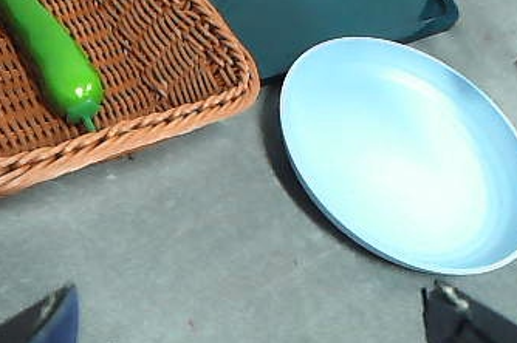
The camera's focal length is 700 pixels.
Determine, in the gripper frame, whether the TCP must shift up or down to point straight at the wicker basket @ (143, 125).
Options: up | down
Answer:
down
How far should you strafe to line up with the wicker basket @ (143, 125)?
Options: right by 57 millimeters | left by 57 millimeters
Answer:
left by 57 millimeters
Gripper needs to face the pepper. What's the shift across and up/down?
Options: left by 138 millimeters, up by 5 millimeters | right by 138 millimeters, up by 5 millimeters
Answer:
left by 138 millimeters, up by 5 millimeters
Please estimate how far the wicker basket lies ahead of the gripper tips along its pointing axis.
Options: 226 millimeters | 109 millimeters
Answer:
226 millimeters
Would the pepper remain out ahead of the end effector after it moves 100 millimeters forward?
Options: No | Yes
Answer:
Yes
